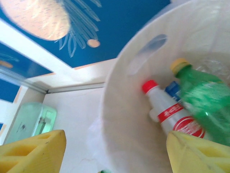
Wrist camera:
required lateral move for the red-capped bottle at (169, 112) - Right.
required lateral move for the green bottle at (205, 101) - Right.
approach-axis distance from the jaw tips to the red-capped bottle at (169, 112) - 11.8 centimetres.
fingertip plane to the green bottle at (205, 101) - 8.8 centimetres.
